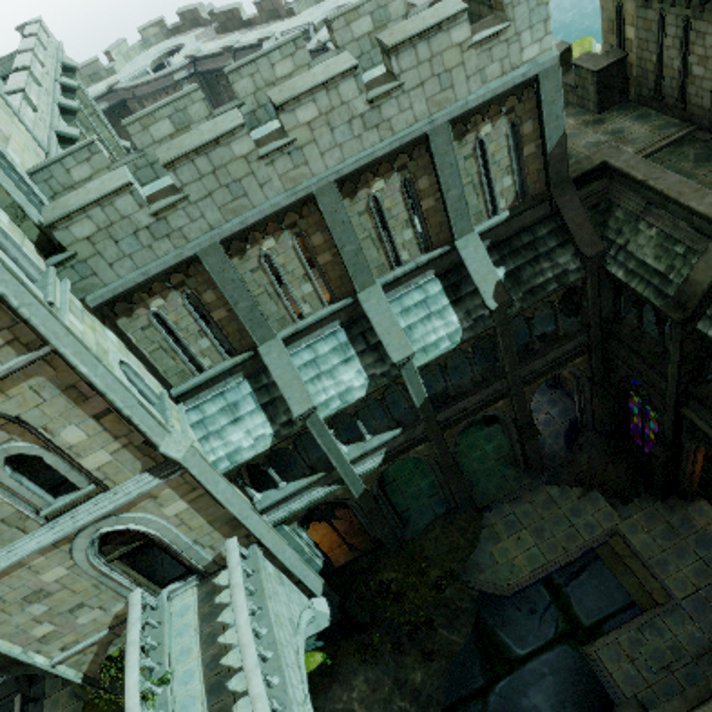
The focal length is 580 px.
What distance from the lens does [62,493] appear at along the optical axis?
14586 mm

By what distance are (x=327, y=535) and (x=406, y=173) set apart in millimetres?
15181

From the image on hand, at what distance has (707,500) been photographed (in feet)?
66.5

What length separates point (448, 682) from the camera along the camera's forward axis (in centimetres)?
1929

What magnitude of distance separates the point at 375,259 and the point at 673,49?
35.7ft

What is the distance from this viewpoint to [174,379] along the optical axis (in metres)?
16.5

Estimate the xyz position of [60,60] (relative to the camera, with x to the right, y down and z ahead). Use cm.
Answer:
(-1331, -1328, 2745)

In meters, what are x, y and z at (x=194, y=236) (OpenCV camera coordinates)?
(-3.82, -2.81, 14.12)

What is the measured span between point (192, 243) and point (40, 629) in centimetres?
1195

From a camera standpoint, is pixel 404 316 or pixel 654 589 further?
pixel 654 589

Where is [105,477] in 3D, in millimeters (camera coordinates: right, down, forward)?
(-6173, 3036, 14464)

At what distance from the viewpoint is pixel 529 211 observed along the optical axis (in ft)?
56.8

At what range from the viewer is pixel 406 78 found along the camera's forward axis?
13.7 m

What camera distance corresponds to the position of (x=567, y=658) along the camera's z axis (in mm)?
18504

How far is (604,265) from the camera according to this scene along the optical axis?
17422 mm

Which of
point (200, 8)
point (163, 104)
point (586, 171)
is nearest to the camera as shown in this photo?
point (163, 104)

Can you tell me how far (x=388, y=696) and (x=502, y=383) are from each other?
1151 cm

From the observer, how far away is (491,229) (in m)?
17.1

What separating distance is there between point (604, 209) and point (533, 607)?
44.8 feet

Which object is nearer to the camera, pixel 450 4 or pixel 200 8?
pixel 450 4

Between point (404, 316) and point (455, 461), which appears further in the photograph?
point (455, 461)

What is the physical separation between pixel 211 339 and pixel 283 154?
5.39 meters

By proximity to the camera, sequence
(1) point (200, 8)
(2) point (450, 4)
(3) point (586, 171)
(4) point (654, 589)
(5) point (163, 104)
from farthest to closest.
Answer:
(1) point (200, 8)
(4) point (654, 589)
(3) point (586, 171)
(5) point (163, 104)
(2) point (450, 4)
